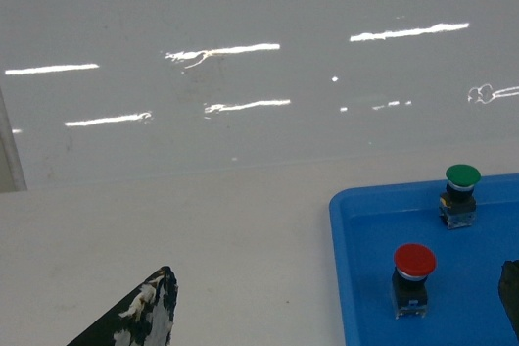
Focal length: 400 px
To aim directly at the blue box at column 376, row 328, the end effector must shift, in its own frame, down.
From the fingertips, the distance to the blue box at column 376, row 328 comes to 318 millimetres.
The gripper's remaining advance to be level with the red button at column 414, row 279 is 190 millimetres.
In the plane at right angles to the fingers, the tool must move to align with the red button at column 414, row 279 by 91 millimetres right and 183 millimetres down.
